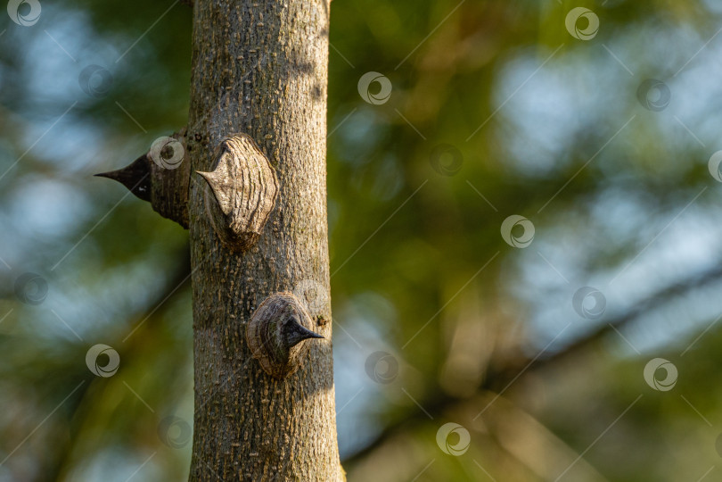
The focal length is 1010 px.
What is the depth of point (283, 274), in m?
0.261
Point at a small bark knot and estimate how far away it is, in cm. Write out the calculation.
Pixel: (240, 192)
Endpoints: (239, 250), (242, 134)
Apparent size = √((242 − 239)² + (250 − 134)²) = 116 px
Real size ≈ 2.9 cm
Distance from the camera = focal length × real size ÷ apparent size = 1010 × 2.9 ÷ 116 = 25.2 cm
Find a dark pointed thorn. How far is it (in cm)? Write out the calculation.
Pixel: (134, 178)
Endpoints: (95, 174), (150, 183)
Apparent size = √((150 − 95)² + (183 − 174)²) = 56 px
Real size ≈ 1.6 cm
Distance from the camera = focal length × real size ÷ apparent size = 1010 × 1.6 ÷ 56 = 28.9 cm
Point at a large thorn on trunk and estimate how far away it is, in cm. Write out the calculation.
Pixel: (160, 178)
Endpoints: (151, 146), (186, 228)
Apparent size = √((186 − 151)² + (228 − 146)²) = 89 px
Real size ≈ 2.5 cm
Distance from the camera = focal length × real size ÷ apparent size = 1010 × 2.5 ÷ 89 = 28.4 cm
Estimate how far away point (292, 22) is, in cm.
27.7
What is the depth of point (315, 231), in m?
0.269
